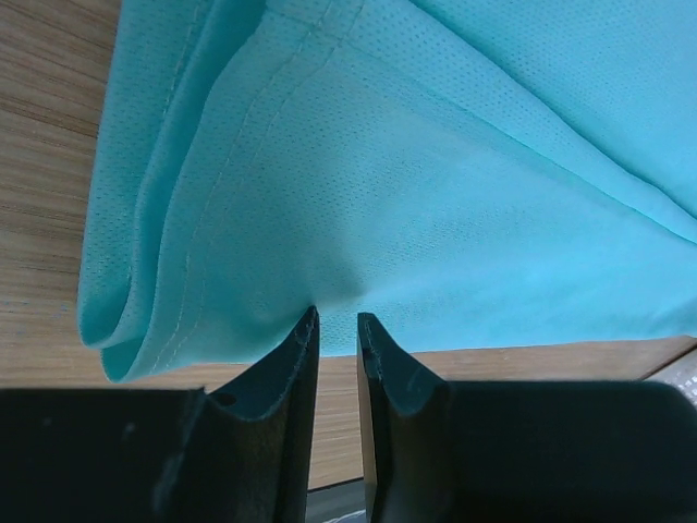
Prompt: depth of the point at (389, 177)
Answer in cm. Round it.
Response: Its depth is about 12 cm.

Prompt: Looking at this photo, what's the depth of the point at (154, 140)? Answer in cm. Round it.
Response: Close to 9 cm.

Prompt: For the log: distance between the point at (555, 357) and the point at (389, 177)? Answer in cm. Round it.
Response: Best guess: 30 cm.

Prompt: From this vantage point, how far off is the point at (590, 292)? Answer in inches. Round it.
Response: The point at (590, 292) sits about 9 in away.

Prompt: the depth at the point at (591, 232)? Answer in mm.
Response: Roughly 182 mm.

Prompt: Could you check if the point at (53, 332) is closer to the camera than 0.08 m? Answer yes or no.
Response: No

